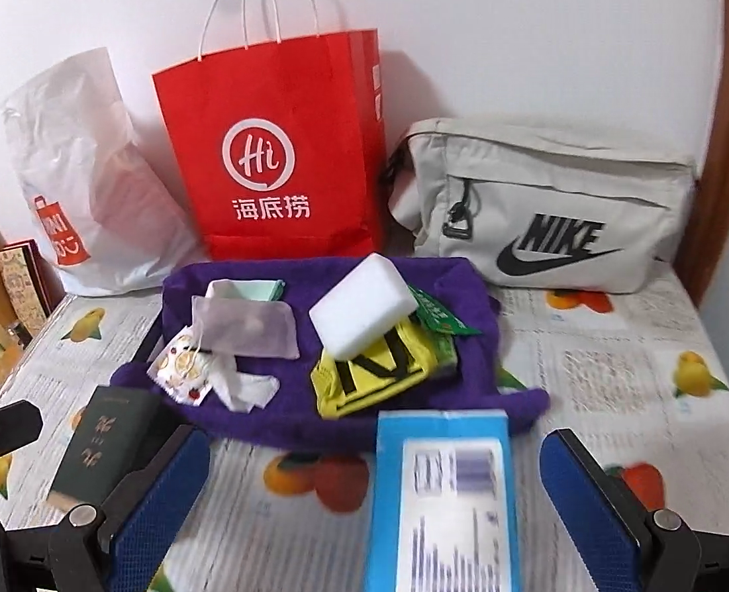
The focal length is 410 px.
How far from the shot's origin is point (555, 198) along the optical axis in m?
0.376

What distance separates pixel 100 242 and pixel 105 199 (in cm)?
5.3

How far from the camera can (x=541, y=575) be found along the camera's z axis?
21.3 centimetres

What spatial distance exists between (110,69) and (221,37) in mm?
152

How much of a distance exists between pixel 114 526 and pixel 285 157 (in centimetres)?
39.6

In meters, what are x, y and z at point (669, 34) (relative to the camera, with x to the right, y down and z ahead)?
(0.391, -0.350, 0.334)

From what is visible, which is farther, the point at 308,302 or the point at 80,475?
the point at 308,302

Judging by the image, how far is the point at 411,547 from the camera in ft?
0.646

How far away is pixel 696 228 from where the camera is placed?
1.553 feet

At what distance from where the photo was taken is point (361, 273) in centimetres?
32.4

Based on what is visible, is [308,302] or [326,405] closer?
[326,405]

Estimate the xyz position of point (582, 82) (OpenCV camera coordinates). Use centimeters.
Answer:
(27.3, -27.5, 41.3)

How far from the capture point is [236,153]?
1.352ft

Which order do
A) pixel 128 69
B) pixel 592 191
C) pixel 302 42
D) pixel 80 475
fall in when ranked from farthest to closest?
pixel 128 69, pixel 592 191, pixel 302 42, pixel 80 475

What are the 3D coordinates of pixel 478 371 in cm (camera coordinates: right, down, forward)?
(9.4, 6.2, 32.5)

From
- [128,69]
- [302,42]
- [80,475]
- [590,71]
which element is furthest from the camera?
[128,69]

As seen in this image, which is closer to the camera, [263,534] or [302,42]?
[263,534]

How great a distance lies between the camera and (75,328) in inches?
18.30

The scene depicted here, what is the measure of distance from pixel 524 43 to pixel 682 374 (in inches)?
16.43

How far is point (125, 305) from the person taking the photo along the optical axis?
486 millimetres

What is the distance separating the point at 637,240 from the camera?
0.374 m

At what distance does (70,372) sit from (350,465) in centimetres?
36.9

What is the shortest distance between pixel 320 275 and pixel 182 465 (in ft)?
1.215
